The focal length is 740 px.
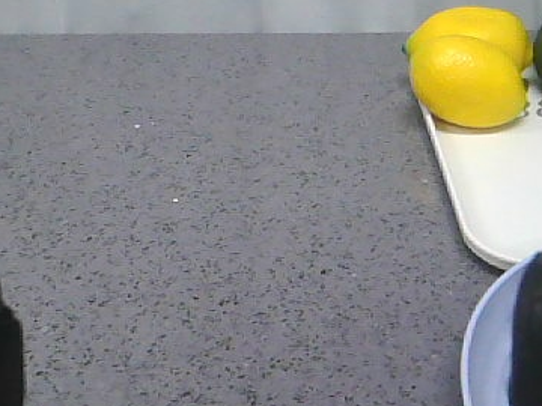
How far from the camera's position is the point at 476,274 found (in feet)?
1.26

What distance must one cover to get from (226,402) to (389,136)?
253 millimetres

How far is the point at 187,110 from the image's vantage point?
1.813ft

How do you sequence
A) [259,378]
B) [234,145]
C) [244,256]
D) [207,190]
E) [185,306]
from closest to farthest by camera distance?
[259,378]
[185,306]
[244,256]
[207,190]
[234,145]

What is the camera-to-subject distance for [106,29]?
683 millimetres

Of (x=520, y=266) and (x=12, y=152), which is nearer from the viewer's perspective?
(x=520, y=266)

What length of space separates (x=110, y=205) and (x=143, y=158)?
0.183 ft

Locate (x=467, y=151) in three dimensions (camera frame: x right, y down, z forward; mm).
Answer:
(130, -35, 487)

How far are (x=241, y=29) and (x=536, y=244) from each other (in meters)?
0.38

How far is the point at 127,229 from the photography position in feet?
1.40

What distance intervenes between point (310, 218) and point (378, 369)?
0.12 metres

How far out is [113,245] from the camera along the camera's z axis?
1.356ft

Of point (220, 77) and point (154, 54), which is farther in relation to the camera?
point (154, 54)

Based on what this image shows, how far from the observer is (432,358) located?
1.099 ft

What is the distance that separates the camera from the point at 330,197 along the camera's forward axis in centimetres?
44.6

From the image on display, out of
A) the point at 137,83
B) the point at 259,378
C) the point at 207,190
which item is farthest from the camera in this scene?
the point at 137,83

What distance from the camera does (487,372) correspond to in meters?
0.30

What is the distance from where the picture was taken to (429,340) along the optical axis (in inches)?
13.57

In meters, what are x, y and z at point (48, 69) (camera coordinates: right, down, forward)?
(-0.186, -0.112, 0.620)

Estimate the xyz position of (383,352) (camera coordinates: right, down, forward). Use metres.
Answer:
(0.051, 0.068, 0.339)

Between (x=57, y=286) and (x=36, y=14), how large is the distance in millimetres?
377

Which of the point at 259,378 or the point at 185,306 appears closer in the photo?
the point at 259,378

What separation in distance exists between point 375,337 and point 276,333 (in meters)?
0.05
